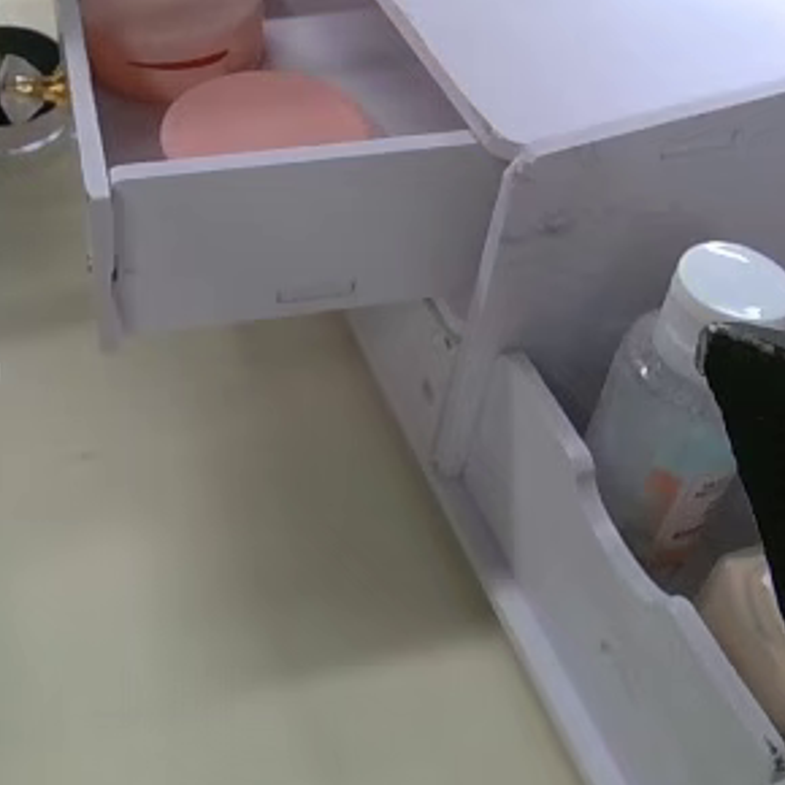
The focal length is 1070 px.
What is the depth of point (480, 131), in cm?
22.7
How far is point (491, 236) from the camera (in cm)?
23.3
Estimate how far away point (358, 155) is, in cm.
22.2
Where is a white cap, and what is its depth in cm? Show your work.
Pixel: (726, 282)
Edge pixels: (654, 333), (777, 266)
Apparent span = sqrt((777 - 654)^2 + (333 - 266)^2) = 140 px
Real span: about 2.6 cm
Depth = focal length * real span / apparent span = 1070 * 2.6 / 140 = 19.9 cm
